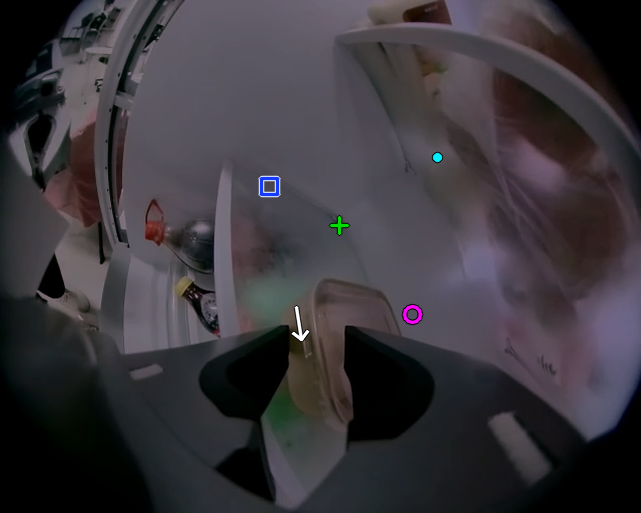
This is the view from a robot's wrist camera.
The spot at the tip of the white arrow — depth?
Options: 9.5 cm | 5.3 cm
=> 9.5 cm
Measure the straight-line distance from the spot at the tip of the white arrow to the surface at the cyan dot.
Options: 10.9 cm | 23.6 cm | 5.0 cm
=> 23.6 cm
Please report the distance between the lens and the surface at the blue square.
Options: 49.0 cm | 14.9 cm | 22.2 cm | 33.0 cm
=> 22.2 cm
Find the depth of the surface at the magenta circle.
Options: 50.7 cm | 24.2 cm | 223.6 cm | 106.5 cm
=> 24.2 cm
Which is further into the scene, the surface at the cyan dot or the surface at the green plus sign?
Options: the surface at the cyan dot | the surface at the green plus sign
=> the surface at the green plus sign
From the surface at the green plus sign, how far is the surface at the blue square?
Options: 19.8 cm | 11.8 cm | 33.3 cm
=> 19.8 cm
